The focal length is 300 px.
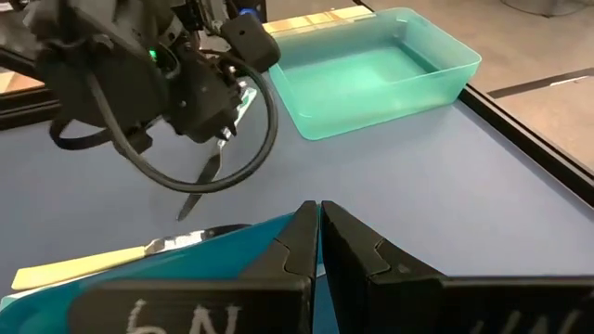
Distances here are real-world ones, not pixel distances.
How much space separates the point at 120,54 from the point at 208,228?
0.637ft

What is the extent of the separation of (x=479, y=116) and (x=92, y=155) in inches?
20.51

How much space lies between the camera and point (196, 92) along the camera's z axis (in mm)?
244

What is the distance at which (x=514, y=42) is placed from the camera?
86.56 inches

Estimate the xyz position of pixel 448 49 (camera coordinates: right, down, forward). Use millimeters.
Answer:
(220, -164, 428)

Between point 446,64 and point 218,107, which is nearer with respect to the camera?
point 218,107

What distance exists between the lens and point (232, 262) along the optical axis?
0.26m

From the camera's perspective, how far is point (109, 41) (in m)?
0.16

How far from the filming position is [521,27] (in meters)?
2.34

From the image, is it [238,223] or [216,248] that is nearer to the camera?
[216,248]

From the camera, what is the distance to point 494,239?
29.0cm

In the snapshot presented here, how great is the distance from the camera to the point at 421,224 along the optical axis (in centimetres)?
30.5

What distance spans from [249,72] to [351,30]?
0.28 metres

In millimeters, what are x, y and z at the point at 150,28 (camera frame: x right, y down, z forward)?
(-96, -90, 200)

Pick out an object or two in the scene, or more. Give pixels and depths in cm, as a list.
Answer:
- cream-handled knife (103,260): 28.5 cm
- dark bench (445,176): 34.4 cm
- blue tray (224,243): 23.8 cm
- teal tray (376,74): 48.8 cm

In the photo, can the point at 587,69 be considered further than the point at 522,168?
Yes

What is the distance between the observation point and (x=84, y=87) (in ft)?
0.56

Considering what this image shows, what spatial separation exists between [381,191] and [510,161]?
6.44 inches
